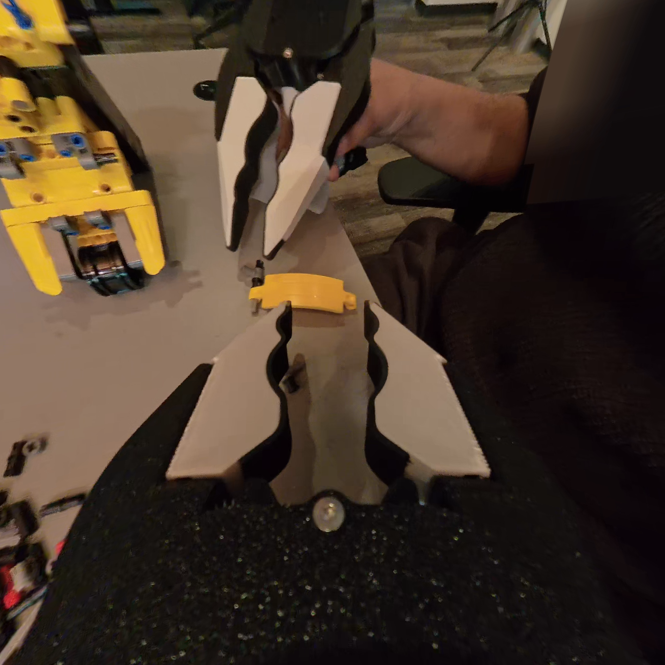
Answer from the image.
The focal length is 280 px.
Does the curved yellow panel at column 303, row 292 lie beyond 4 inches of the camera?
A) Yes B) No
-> A
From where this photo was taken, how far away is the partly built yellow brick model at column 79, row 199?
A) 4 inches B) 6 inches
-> B
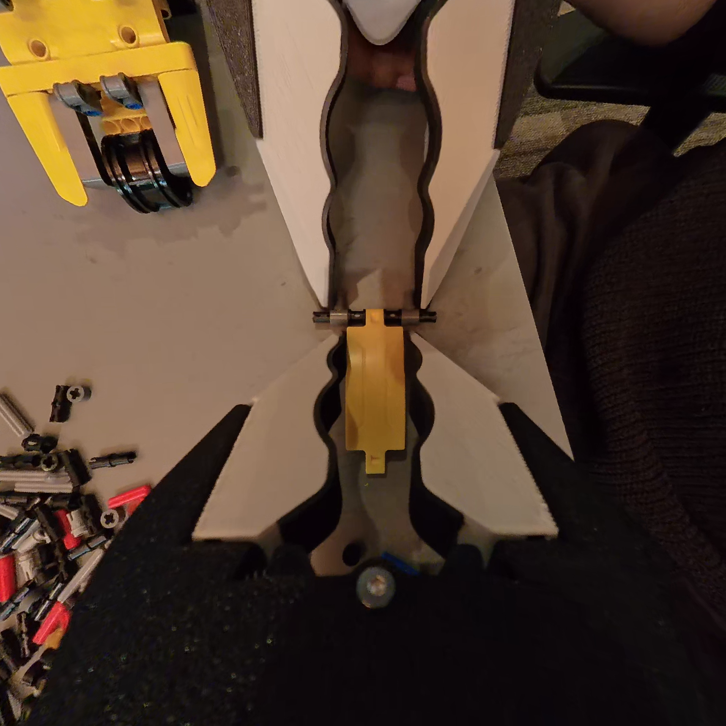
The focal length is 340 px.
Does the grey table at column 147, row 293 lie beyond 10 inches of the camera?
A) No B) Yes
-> A
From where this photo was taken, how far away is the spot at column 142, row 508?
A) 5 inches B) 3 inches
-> B
